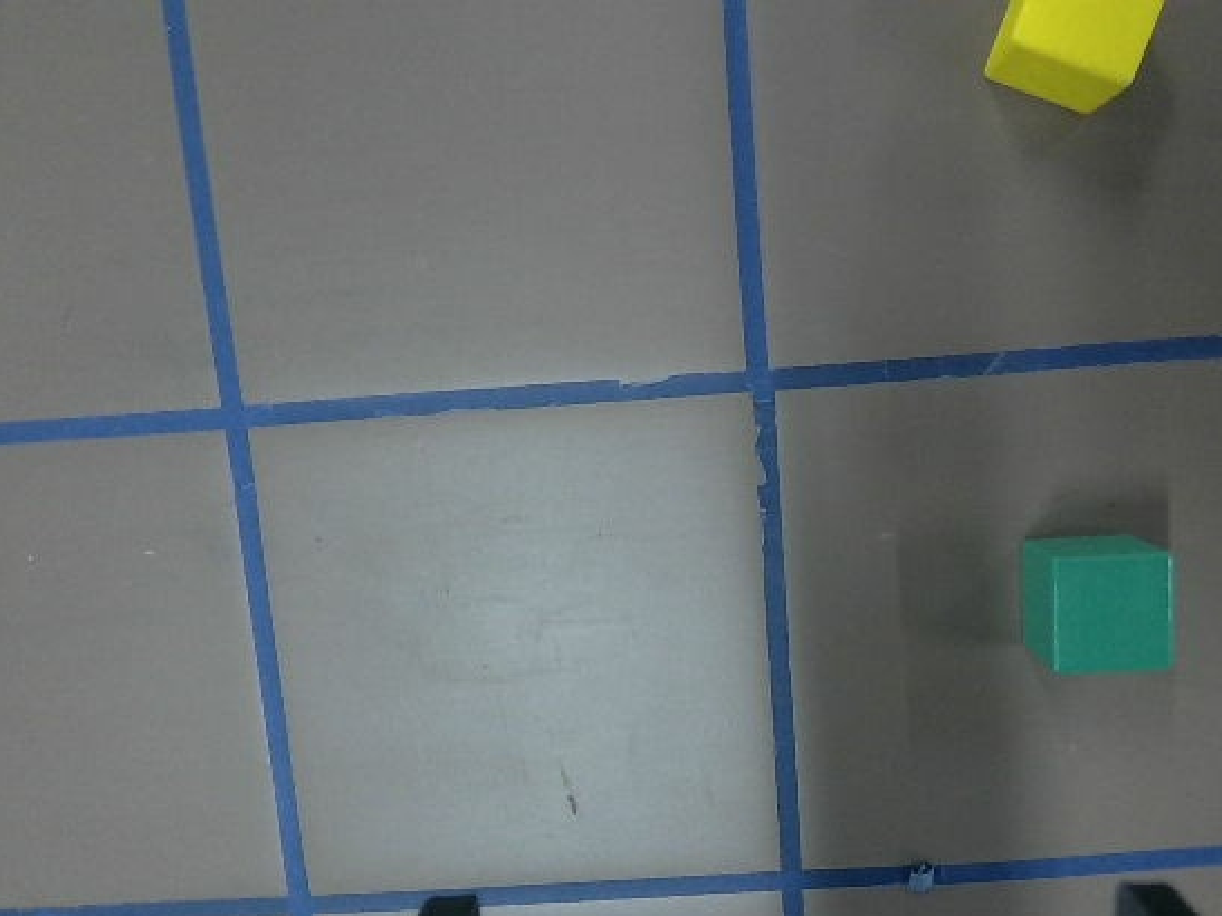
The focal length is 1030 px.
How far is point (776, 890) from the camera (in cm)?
49.9
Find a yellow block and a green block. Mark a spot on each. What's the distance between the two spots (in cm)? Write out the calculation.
Yellow block: at (1071, 50), depth ≈ 39.0 cm
Green block: at (1095, 602), depth ≈ 42.6 cm
Gap in the image plane ≈ 21.2 cm
Depth gap = 42.6 - 39.0 = 3.6 cm
Distance = √(gap in the image plane² + depth gap²) = √(21.2² + 3.6²) = 21.5 cm
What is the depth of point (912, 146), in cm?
44.2
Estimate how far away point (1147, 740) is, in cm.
48.2
